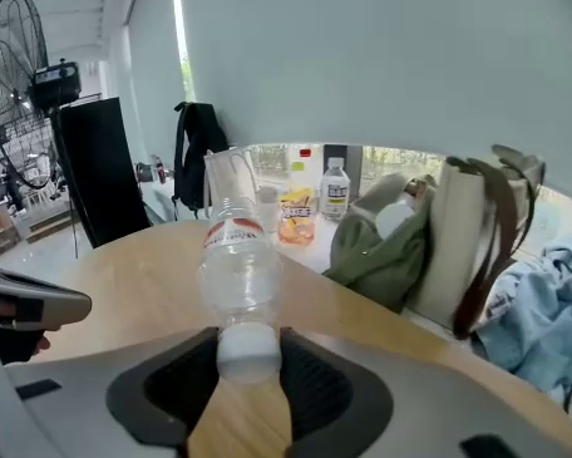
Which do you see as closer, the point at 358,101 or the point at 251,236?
the point at 251,236

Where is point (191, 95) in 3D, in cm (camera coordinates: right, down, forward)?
(-48.8, -74.9, 84.8)

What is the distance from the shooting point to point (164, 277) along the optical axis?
27.3cm

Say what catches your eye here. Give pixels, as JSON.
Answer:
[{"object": "beige tote", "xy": [477, 244]}, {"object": "standing fan", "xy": [19, 45]}]

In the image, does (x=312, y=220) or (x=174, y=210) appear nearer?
(x=312, y=220)

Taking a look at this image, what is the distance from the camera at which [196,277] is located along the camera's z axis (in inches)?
10.95

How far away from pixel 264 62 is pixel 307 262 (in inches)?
24.79

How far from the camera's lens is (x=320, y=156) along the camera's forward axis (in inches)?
21.02

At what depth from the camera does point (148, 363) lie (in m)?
0.05

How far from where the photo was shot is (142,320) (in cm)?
19.1

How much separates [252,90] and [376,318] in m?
0.74

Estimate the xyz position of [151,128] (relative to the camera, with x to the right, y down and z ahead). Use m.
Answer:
(-1.227, -0.985, 1.402)

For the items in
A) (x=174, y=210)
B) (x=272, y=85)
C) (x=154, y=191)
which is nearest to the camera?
(x=272, y=85)

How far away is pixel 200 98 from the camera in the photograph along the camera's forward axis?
811mm

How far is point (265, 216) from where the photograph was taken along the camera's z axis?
53.6cm

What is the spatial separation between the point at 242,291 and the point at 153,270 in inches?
11.15

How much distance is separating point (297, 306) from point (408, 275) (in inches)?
6.35

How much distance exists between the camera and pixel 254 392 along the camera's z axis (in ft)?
0.45
